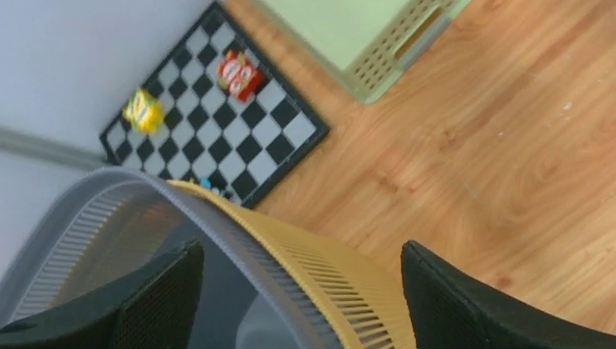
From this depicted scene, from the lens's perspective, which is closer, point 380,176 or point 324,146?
point 380,176

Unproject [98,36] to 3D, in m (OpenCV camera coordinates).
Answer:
(-0.308, -0.203, 0.645)

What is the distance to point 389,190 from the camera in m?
0.537

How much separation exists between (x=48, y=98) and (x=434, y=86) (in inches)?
22.30

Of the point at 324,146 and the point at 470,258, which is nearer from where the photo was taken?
the point at 470,258

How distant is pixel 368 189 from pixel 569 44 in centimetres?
27.0

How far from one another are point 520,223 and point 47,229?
0.435 m

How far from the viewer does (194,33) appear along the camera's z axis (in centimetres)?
71.2

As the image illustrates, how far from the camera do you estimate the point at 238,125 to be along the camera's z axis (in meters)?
0.634

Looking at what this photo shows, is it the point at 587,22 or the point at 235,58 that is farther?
the point at 235,58

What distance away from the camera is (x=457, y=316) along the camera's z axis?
0.300 feet

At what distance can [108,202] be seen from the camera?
1.002 ft

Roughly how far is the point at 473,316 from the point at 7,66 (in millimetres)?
705

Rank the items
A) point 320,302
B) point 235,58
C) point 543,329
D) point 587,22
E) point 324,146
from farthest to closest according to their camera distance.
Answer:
point 235,58 → point 324,146 → point 587,22 → point 320,302 → point 543,329

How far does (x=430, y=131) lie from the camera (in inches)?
20.81

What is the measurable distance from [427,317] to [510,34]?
48.7 cm

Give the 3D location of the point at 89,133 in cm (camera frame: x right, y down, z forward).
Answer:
(-38.0, -7.2, 75.9)

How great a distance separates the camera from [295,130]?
0.590 m

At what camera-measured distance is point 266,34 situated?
67.0 centimetres

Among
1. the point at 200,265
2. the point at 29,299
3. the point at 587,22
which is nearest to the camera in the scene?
the point at 200,265

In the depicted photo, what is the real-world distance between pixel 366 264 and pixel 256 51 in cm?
35.6

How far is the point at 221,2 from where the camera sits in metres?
0.722

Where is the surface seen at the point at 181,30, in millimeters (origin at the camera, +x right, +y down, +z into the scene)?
(-207, -234, 718)
